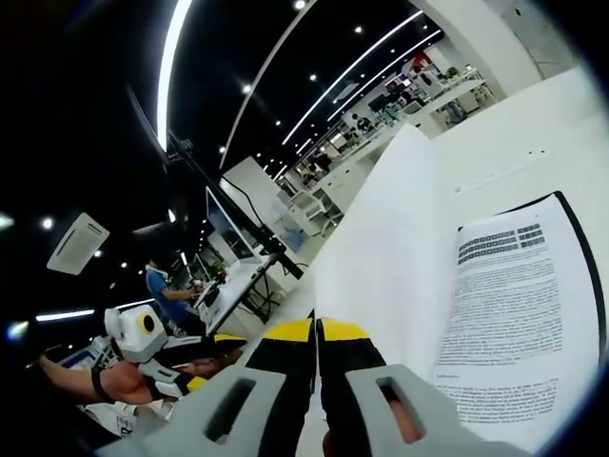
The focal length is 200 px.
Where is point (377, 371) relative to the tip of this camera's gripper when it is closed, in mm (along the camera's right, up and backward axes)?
(19, 12, 68)

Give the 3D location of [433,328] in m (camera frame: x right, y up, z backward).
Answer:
(0.132, -0.104, -0.172)

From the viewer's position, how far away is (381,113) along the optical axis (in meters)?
4.48

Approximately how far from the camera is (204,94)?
218.6cm

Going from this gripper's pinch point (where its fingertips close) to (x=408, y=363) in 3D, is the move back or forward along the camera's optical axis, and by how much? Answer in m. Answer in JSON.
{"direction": "forward", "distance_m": 0.034}

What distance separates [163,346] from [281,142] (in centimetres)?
581.8

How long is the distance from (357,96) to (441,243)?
6399 millimetres

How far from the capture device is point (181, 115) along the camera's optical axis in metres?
2.23

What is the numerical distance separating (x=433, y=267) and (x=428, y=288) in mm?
38

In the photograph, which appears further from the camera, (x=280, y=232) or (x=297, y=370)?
(x=280, y=232)

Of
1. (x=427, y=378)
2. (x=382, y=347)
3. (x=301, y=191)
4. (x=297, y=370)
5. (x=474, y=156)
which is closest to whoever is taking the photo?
(x=297, y=370)

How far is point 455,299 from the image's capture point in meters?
0.18

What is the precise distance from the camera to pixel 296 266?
2.327 ft

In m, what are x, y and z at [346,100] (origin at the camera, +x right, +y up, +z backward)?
(1.045, 3.980, -5.038)

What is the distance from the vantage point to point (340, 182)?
8.884 feet

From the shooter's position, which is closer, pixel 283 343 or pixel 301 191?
pixel 283 343

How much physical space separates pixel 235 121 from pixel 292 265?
3.47 metres

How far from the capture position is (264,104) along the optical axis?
11.648ft

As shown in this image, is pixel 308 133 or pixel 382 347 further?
pixel 308 133

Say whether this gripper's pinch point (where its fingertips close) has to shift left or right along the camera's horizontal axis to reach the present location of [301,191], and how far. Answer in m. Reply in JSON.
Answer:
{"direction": "left", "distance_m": 0.183}

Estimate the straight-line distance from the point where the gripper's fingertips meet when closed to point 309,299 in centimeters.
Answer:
35.5

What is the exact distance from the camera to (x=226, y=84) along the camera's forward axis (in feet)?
7.54

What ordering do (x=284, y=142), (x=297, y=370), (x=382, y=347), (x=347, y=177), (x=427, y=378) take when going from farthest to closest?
(x=284, y=142), (x=347, y=177), (x=382, y=347), (x=427, y=378), (x=297, y=370)

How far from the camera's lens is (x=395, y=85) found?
11.469ft

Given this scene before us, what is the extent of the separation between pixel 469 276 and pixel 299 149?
5.82m

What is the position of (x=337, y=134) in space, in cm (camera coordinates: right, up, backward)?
(72.8, 283.0, -527.9)

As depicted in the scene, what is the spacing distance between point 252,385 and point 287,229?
4252mm
